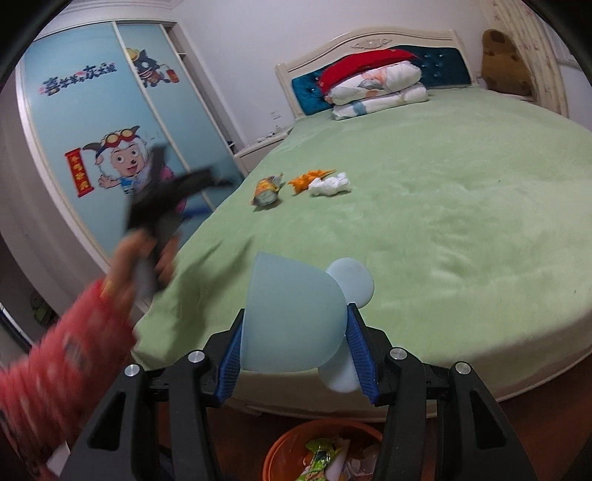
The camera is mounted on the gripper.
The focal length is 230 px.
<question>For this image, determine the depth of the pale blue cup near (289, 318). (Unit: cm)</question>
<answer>Depth: 10.4 cm.</answer>
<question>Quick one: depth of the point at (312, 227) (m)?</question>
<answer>Around 0.356 m.</answer>
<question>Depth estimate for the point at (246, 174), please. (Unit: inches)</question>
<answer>I'd estimate 77.9 in.</answer>
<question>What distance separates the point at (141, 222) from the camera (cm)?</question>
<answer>23.5 cm or so.</answer>
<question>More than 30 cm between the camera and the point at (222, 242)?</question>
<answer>yes</answer>
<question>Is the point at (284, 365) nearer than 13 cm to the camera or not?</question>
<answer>yes</answer>
